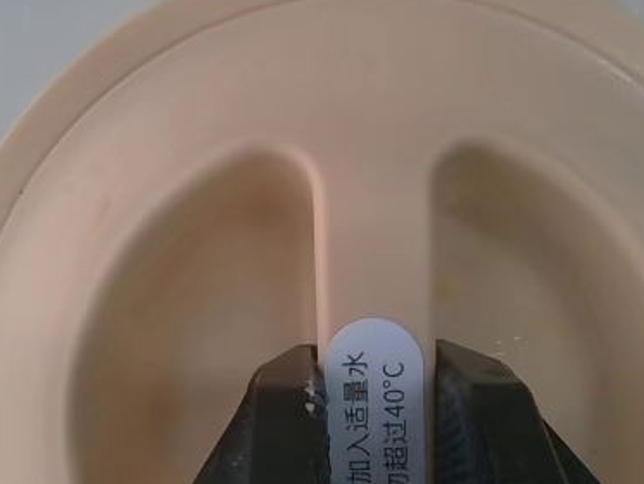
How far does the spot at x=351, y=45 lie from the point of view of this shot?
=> 9.7 centimeters.
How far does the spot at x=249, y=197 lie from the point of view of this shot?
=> 10.0 centimeters.
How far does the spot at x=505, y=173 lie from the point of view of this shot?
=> 9.8 centimeters.
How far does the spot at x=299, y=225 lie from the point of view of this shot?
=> 10.2 centimeters.
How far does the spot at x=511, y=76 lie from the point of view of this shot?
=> 9.8 centimeters.
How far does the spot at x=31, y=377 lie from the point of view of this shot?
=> 9.1 centimeters.
